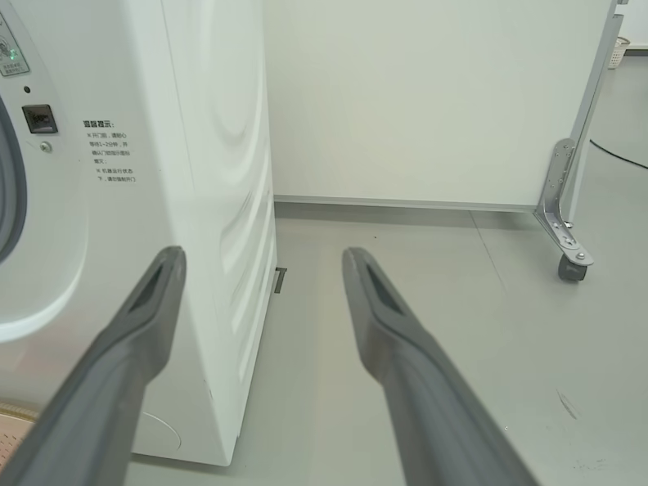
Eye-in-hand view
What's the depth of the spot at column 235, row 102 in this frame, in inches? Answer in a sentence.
The spot at column 235, row 102 is at a depth of 18.2 in.
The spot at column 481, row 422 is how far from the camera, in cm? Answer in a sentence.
The distance from the camera to the spot at column 481, row 422 is 7.1 cm.
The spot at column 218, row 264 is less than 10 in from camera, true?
nope
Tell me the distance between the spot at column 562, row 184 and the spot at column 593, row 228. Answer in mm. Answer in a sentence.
As the crow flies, the spot at column 562, row 184 to the spot at column 593, row 228 is 223 mm.
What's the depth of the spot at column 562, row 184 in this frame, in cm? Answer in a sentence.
Measured from the camera, the spot at column 562, row 184 is 96.7 cm away.
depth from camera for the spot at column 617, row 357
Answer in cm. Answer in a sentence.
The camera is separated from the spot at column 617, row 357 by 75.4 cm.
